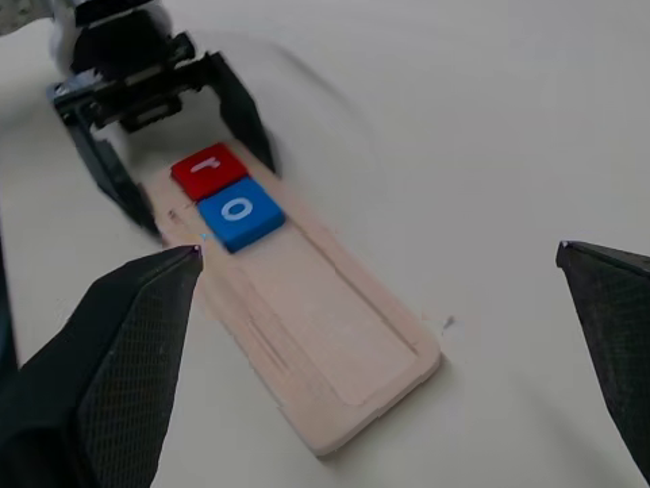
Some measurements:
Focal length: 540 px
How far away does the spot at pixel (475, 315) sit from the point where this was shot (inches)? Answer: 8.3 inches
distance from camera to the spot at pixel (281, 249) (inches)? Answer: 9.5 inches
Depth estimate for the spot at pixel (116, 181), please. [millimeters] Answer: 252 millimeters
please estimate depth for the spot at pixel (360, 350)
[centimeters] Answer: 20.7 centimeters
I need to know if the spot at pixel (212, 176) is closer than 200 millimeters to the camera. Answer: nope
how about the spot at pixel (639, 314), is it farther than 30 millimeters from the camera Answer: yep
